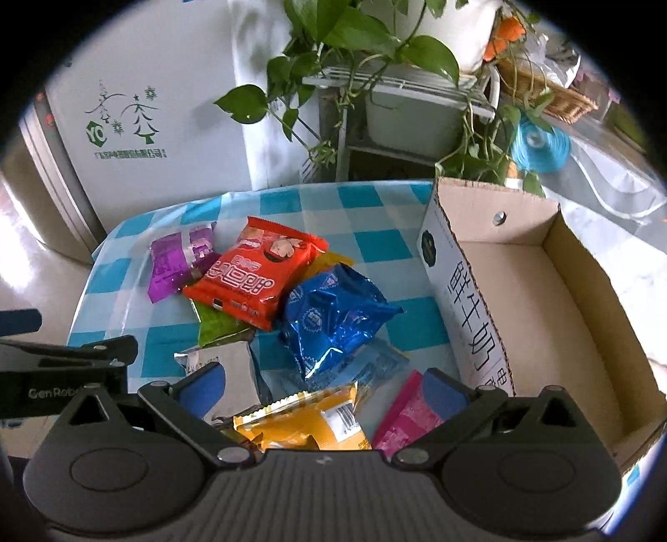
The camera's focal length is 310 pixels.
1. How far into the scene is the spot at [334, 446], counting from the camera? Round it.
Its depth is about 15 centimeters.
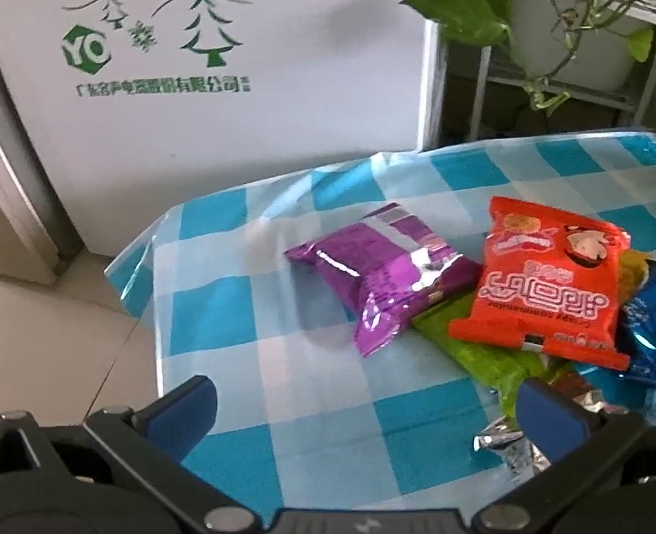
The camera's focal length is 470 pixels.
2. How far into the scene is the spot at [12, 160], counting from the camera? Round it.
Its depth is about 56 centimeters.
